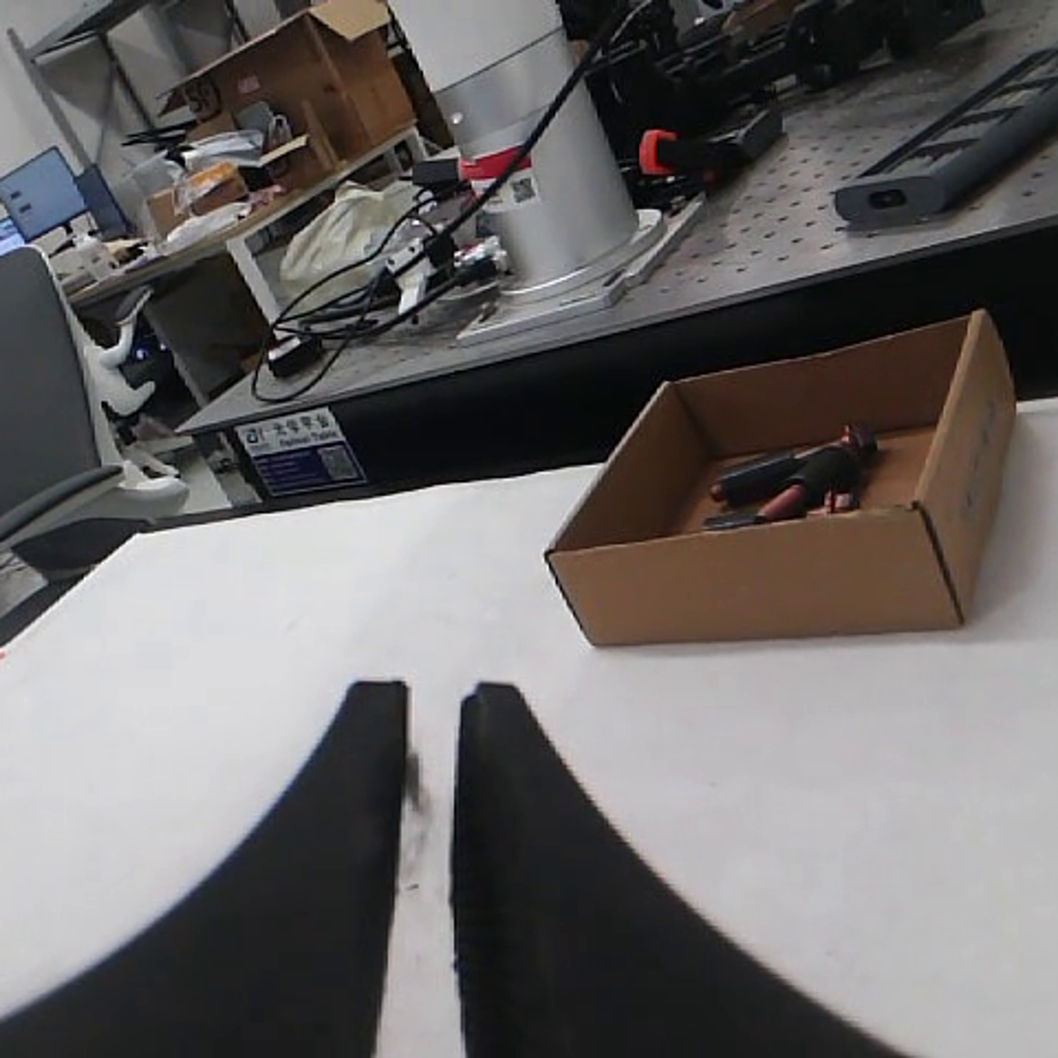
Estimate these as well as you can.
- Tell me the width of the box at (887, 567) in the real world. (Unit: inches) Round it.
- 7 in wide.
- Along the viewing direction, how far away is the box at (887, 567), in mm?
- 370 mm or so.
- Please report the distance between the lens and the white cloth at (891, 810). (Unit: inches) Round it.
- 13 in from the camera.
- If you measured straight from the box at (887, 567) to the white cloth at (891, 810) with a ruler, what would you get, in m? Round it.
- ~0.09 m
